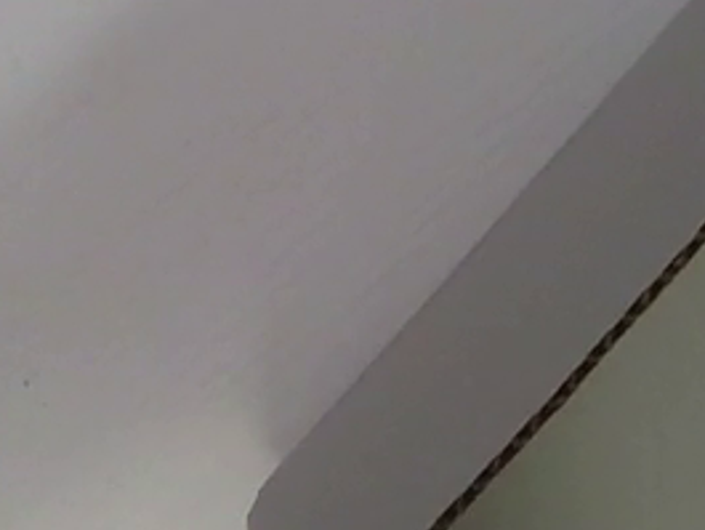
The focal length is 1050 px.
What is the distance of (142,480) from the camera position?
22.3 centimetres

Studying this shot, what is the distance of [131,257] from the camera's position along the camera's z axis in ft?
0.755

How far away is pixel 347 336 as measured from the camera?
227 millimetres

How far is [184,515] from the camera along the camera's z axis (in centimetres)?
22.2

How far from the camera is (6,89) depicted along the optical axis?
23.5cm

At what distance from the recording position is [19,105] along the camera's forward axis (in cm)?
23.4

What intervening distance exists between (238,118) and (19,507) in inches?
3.90

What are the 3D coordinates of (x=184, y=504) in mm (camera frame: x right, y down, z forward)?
(-37, 52, 223)

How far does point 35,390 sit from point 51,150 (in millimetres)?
54

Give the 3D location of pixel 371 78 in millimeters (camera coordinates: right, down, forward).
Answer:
(4, -41, 235)

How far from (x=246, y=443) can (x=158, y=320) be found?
33 mm

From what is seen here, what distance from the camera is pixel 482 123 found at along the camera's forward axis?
233 millimetres

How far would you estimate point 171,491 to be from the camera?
22.3cm

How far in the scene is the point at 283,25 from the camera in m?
0.237

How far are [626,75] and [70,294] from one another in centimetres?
13.0

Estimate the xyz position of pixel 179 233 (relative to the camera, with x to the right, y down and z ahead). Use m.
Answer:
(-0.039, -0.007, 0.231)
